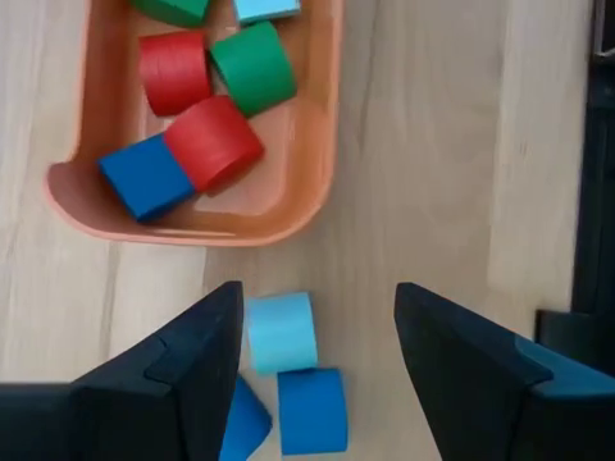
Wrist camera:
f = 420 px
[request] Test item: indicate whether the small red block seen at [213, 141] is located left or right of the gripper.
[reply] Left.
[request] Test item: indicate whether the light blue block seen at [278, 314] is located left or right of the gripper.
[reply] Left.
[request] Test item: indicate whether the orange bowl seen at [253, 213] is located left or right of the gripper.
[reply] Left.
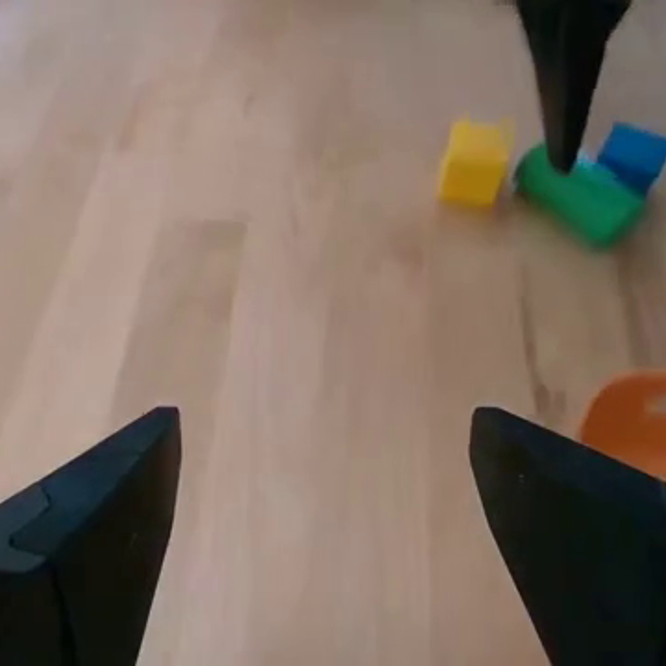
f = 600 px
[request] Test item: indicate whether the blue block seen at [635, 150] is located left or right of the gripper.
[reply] Right.
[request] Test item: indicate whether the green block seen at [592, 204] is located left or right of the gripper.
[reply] Right.
